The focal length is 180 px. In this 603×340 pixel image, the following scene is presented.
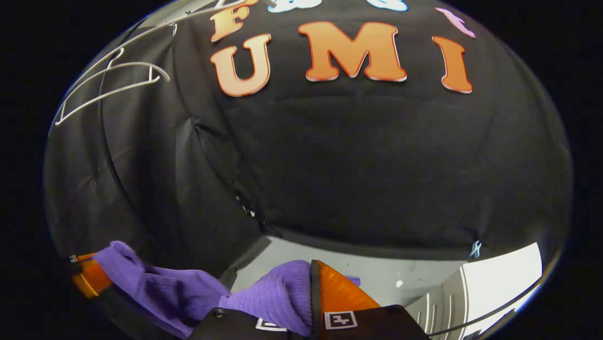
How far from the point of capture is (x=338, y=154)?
0.77 m

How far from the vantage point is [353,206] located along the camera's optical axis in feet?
2.93

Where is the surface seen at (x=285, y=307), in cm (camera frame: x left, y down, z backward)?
(0.8, 7.7, -6.4)

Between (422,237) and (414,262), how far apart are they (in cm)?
26.8

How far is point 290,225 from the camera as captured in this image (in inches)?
45.92

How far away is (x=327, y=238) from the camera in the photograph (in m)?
1.11

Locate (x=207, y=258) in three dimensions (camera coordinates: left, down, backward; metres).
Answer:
(0.620, 0.633, -0.915)

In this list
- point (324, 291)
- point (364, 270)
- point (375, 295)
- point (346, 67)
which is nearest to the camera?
point (324, 291)

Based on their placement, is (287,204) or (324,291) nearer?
(324,291)

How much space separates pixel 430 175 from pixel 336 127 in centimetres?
48.7

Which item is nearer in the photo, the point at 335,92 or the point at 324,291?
the point at 324,291

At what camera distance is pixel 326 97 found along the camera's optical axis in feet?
2.15

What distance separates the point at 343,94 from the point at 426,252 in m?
1.19

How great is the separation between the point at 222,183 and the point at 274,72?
800 millimetres

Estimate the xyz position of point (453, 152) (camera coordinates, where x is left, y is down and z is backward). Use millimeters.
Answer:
(-640, -107, -549)

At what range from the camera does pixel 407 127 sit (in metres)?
0.59

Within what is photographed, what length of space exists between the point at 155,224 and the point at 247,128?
798 millimetres

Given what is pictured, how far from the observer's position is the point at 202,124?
0.87m

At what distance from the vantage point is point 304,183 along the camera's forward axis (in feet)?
3.04

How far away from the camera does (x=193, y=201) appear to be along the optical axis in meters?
0.90

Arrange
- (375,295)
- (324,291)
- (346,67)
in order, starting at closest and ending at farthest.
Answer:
(324,291)
(346,67)
(375,295)

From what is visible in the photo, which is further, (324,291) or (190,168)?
(190,168)

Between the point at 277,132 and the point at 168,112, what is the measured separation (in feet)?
2.20
